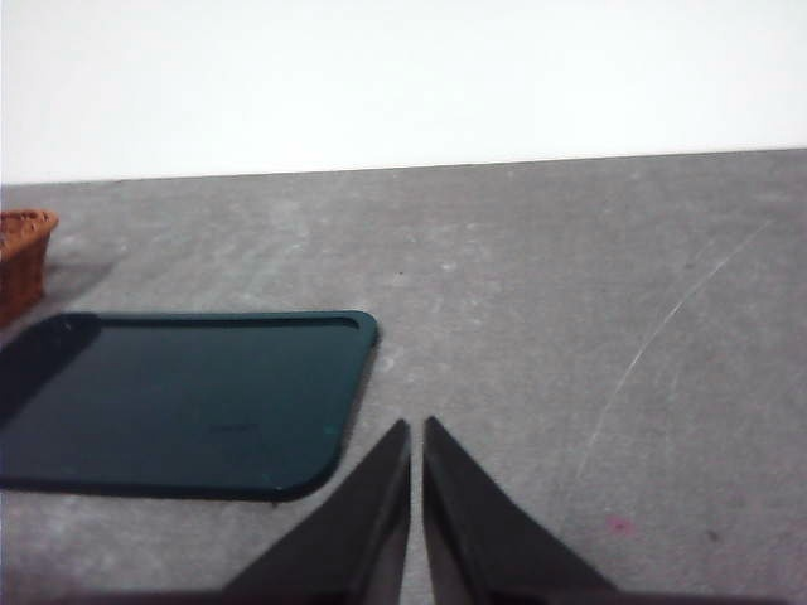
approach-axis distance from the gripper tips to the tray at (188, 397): 20.0 cm
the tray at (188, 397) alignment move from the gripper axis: left 13.8 cm, then down 11.0 cm
